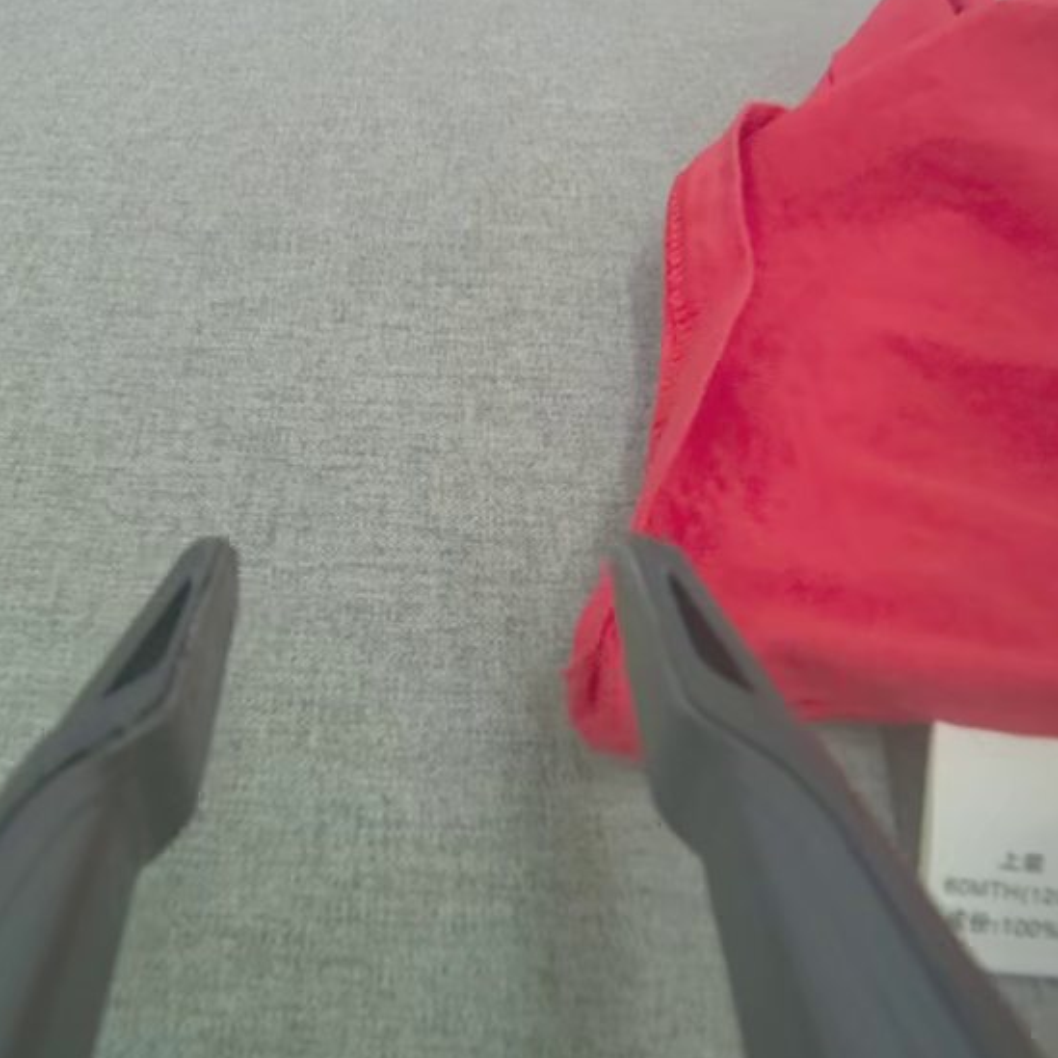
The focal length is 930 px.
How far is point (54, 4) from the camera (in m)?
0.30
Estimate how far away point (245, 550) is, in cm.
15.8
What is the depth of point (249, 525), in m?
0.16
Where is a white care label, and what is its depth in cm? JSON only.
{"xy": [1026, 819], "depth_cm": 13.0}
